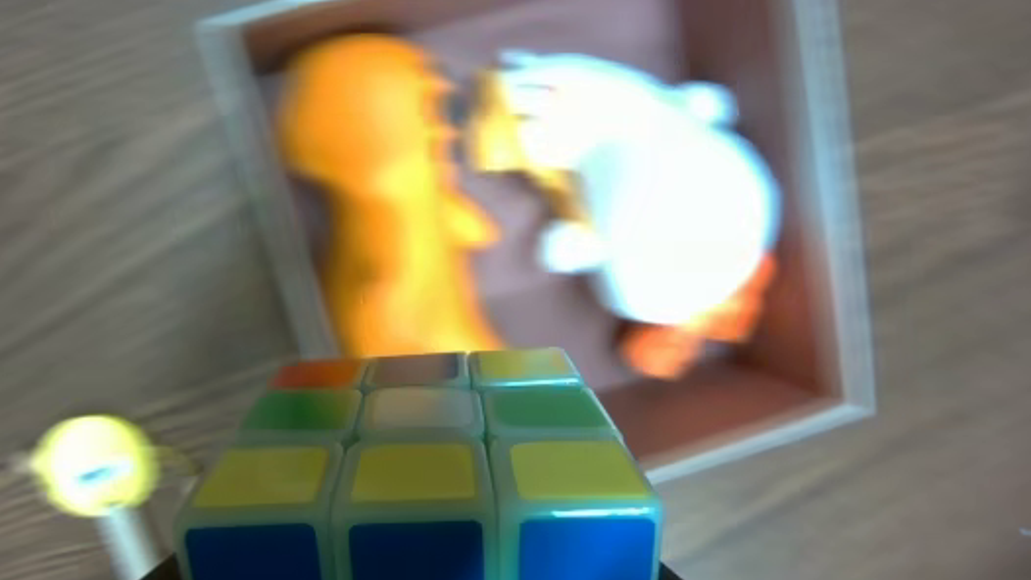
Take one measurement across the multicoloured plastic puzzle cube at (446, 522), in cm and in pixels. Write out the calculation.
Physical size ~ 5.4 cm
Opposite edges: (177, 522), (659, 522)
Size in the image = 659 - 177 = 482 px
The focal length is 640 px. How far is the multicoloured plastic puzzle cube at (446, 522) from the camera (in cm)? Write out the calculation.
Depth = focal length * physical size / size in the image = 640 * 5.4 / 482 = 7.2 cm
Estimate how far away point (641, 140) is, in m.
0.24
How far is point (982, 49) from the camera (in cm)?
30.4
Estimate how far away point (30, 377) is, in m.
0.30
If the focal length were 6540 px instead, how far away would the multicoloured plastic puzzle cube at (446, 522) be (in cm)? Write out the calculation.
Depth = focal length * physical size / size in the image = 6540 * 5.4 / 482 = 73.3 cm
